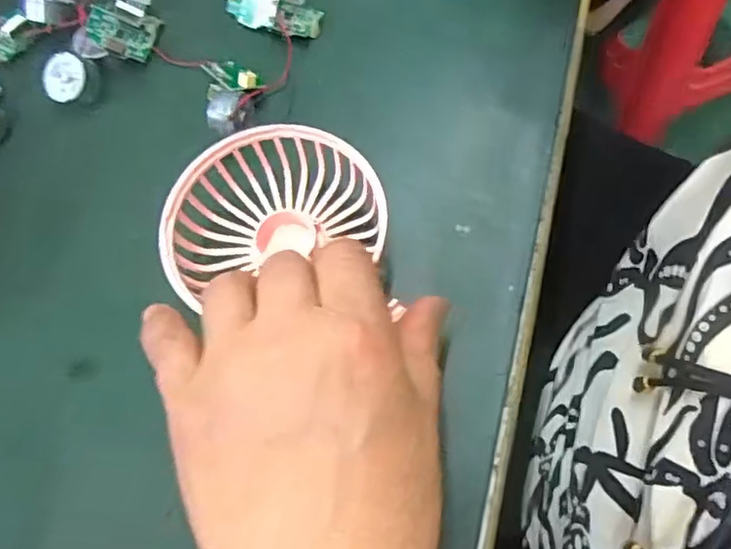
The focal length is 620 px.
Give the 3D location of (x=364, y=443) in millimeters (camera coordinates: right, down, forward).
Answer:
(1, 47, 182)

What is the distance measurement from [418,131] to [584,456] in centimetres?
20.3

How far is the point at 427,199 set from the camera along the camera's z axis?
292mm

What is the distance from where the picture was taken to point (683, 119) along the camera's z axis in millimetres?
1078

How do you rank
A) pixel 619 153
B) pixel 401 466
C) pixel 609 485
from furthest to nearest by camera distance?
pixel 619 153 → pixel 609 485 → pixel 401 466

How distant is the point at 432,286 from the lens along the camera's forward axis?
27.6 cm

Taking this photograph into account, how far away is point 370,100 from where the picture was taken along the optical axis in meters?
0.33

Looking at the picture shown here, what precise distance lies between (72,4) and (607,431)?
366 millimetres

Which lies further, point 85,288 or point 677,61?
point 677,61

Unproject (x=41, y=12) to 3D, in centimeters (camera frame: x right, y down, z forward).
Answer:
(-16.8, -13.8, 33.5)

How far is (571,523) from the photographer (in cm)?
34.1

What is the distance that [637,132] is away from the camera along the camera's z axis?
1.04m

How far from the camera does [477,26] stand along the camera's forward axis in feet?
1.20

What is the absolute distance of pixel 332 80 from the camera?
32.9cm

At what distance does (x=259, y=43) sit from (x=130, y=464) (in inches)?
8.45

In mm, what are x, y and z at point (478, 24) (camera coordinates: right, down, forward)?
(70, -155, 365)

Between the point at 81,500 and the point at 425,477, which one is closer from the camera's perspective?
the point at 425,477

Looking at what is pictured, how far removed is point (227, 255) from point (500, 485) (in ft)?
0.50

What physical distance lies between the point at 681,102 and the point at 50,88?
98.0cm

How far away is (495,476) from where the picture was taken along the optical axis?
0.820ft

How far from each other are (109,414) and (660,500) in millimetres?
229

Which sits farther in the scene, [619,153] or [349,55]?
[619,153]

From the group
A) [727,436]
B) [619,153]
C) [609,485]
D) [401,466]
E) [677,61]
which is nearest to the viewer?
[401,466]
